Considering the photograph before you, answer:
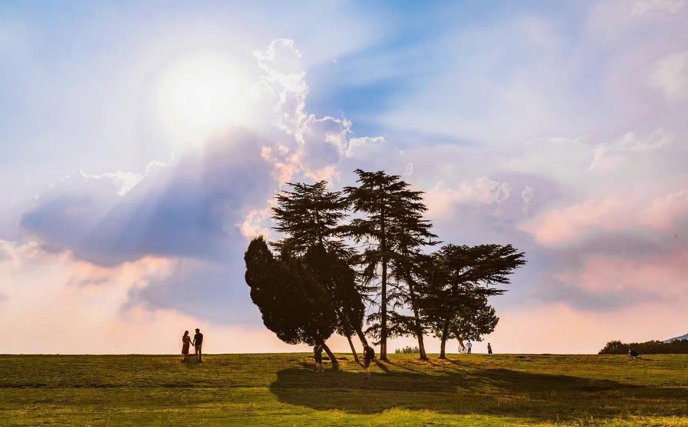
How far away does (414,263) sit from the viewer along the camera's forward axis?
47688 millimetres

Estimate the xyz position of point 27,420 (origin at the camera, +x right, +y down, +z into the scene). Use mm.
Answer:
(-10905, 7136, 18859)

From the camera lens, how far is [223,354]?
44625 mm

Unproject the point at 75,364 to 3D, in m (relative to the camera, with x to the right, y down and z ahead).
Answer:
(-16.83, 9.49, 34.34)

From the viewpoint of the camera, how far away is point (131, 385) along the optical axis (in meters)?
28.8

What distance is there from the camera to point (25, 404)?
74.9ft

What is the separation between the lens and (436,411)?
72.2ft

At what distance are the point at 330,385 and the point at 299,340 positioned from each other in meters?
8.26

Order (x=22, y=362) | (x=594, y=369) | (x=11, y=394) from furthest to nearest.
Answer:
(x=594, y=369)
(x=22, y=362)
(x=11, y=394)

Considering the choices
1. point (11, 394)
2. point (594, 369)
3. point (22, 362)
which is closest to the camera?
point (11, 394)

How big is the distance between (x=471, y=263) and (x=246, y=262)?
21.0 metres

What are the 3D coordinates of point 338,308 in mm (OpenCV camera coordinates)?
(-412, 7461, 42875)

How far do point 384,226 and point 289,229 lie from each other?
8531 millimetres

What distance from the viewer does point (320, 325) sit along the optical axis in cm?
3944

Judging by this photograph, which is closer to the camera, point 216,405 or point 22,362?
point 216,405

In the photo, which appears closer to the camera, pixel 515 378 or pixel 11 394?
pixel 11 394

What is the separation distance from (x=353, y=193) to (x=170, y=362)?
21.4m

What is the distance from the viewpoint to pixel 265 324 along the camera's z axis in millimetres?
39469

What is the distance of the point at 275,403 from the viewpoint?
24125mm

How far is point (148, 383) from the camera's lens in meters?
29.4

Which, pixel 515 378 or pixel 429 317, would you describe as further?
pixel 429 317

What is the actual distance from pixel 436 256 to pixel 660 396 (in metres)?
23.5

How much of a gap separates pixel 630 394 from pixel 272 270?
2322cm
